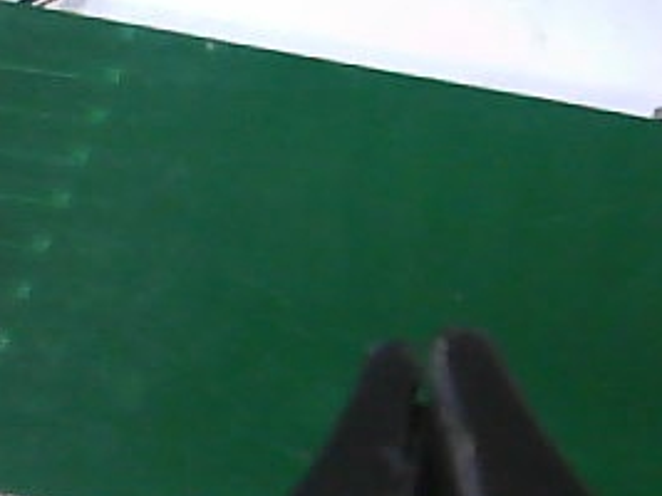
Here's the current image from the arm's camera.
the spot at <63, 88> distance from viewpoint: 14 in
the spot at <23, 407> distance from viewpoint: 12 in
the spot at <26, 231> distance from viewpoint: 13 in
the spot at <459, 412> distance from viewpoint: 4 in
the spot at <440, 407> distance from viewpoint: 4 in
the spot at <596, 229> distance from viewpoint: 13 in
